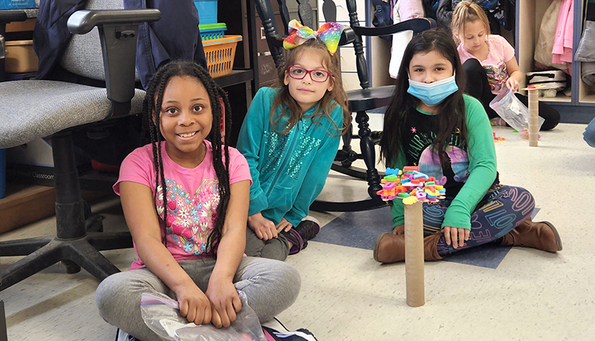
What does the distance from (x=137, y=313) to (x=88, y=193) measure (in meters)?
1.30

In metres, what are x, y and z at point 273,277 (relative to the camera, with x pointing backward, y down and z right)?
(-1.21, 0.23, -0.05)

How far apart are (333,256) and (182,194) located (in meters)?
0.55

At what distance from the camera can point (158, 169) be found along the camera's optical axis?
4.42 ft

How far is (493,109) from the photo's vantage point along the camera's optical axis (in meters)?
3.18

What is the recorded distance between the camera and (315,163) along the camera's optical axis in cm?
177

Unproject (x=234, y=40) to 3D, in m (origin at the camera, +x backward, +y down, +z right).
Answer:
(-2.01, -0.46, -0.22)

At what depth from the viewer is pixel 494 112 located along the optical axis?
337 centimetres

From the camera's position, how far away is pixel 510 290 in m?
1.40

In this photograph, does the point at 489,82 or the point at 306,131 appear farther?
the point at 489,82

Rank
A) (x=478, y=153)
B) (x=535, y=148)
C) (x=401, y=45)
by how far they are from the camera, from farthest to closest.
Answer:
(x=401, y=45), (x=535, y=148), (x=478, y=153)

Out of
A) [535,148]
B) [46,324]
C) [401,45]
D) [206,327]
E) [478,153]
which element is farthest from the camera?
[401,45]

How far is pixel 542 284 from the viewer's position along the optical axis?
4.67 feet

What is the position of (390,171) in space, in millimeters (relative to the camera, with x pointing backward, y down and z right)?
(-1372, 3, 224)

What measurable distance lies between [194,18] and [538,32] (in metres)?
2.89

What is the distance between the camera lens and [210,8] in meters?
1.98

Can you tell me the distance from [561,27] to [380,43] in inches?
50.9

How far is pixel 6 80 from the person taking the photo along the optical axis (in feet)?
6.27

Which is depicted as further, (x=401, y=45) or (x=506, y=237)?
(x=401, y=45)

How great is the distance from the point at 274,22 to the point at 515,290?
4.00 feet

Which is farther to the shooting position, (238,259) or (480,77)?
(480,77)

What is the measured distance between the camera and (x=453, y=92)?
1.66 metres

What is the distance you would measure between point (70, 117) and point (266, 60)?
139cm
